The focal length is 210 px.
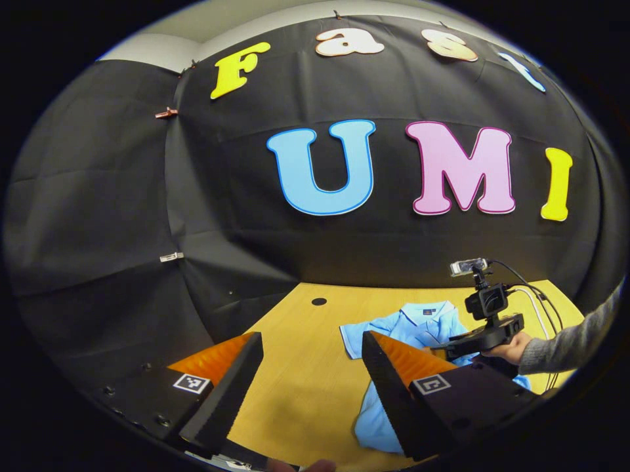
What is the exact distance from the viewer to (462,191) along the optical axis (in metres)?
0.50

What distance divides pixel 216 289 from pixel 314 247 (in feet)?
1.44

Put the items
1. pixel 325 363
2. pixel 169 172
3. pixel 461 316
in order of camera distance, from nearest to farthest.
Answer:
1. pixel 325 363
2. pixel 461 316
3. pixel 169 172

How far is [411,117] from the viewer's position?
0.48m

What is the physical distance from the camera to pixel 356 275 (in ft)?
2.44

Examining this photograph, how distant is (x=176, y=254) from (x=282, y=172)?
52.3 centimetres

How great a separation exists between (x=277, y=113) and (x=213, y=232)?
544mm

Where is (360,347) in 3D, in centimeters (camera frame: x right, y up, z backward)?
(11.4, -31.4, -44.5)

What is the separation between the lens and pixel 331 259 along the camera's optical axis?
0.74 metres

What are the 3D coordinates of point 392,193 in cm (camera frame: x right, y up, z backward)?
(22.6, 14.4, -57.6)

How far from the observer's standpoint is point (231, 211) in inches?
29.24

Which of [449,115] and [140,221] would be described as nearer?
[449,115]

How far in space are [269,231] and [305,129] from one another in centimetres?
41.5

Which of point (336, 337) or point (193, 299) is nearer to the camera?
point (336, 337)

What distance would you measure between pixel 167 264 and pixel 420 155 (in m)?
0.94

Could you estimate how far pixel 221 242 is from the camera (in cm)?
76.1

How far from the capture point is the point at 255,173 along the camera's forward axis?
666mm

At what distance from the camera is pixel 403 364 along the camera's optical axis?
3.58 inches

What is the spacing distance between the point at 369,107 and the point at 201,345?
118.2 cm

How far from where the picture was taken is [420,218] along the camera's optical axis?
575mm

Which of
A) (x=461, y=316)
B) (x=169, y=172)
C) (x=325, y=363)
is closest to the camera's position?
(x=325, y=363)

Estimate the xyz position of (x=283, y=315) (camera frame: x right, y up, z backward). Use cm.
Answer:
(-10.1, -29.4, -63.3)
